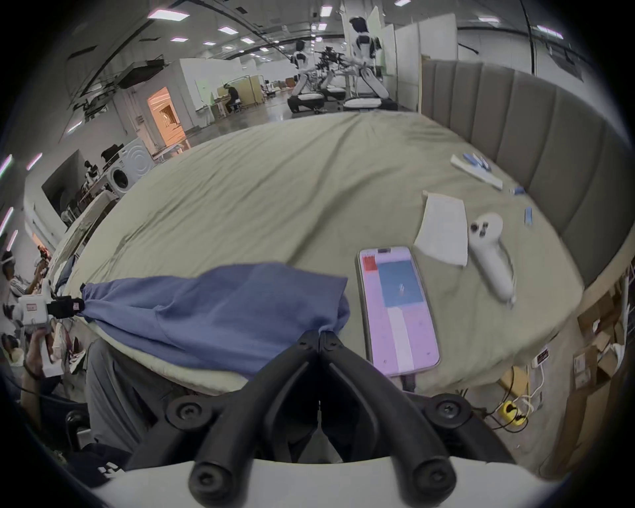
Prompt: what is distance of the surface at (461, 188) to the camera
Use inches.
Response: Roughly 11.9 inches.

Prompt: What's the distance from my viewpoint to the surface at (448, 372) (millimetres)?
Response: Roughly 131 millimetres from the viewpoint.

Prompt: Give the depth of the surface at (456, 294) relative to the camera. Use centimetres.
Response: About 17.9 centimetres from the camera.

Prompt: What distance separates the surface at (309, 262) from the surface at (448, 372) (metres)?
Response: They're about 0.206 metres apart.

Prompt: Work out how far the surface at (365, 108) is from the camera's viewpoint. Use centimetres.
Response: Approximately 182.5 centimetres.

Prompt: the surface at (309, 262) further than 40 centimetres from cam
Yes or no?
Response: No.

